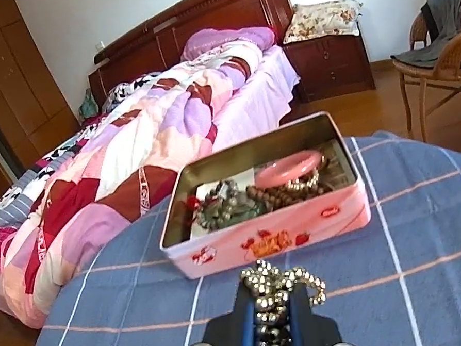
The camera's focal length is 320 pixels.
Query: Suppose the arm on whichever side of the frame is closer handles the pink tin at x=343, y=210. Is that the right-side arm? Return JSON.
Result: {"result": "yes"}
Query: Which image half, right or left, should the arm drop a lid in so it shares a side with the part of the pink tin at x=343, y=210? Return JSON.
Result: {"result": "right"}
